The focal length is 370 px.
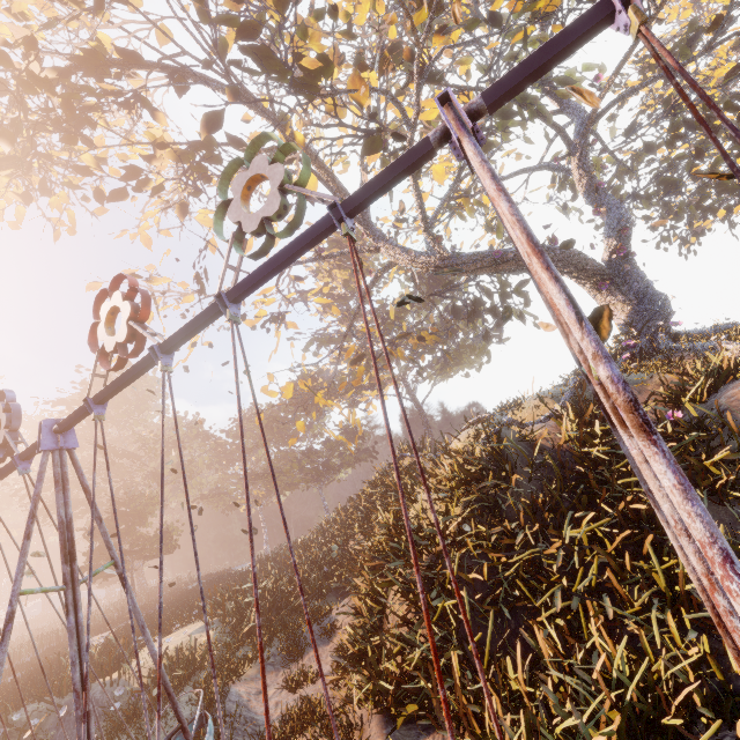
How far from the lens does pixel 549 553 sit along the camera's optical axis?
286 inches

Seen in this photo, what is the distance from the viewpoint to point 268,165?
3.41 meters

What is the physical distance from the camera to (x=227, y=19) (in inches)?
353

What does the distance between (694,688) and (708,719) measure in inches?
11.9

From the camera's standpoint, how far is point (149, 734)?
352cm

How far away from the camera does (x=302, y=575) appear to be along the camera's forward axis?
54.7 feet

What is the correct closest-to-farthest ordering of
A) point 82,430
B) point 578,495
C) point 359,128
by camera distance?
point 578,495 < point 359,128 < point 82,430

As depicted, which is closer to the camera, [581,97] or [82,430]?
[581,97]

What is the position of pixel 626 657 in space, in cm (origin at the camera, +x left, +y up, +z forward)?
(-405, -454, 585)

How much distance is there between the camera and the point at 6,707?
11852 mm

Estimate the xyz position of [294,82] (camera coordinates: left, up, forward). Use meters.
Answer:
(2.18, 8.29, 10.67)

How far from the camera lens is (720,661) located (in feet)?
16.7

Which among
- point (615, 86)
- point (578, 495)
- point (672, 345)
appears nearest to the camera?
point (578, 495)

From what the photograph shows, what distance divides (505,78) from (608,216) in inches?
675

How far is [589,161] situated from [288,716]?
22927mm

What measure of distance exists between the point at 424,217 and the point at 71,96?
12.3 m

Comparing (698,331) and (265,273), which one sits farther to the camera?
(698,331)

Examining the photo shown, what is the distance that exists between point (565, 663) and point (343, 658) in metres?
5.61

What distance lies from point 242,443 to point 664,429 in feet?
29.6

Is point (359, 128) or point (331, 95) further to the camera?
point (359, 128)

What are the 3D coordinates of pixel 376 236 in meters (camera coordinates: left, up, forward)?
(-0.28, 5.86, 16.23)

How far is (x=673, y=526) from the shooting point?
1795mm

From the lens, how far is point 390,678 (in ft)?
21.2
